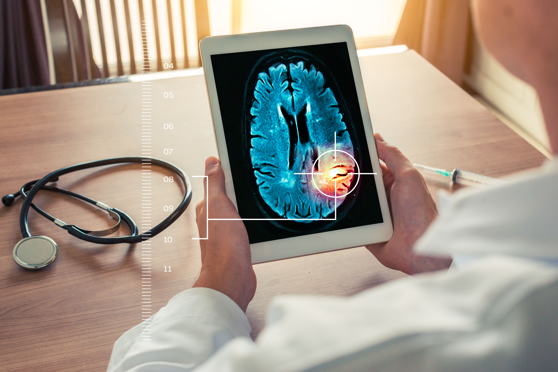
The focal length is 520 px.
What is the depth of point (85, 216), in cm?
56.9
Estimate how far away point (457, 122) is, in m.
0.718
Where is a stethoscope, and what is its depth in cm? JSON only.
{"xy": [48, 248], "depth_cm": 52.5}
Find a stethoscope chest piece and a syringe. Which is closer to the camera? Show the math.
Stethoscope chest piece: pixel (35, 252), depth: about 52.0 cm
Syringe: pixel (463, 176), depth: about 61.5 cm
Depths: 52.0 < 61.5
Closer: stethoscope chest piece
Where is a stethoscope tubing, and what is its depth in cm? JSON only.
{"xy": [123, 215], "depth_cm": 55.9}
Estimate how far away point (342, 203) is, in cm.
53.7
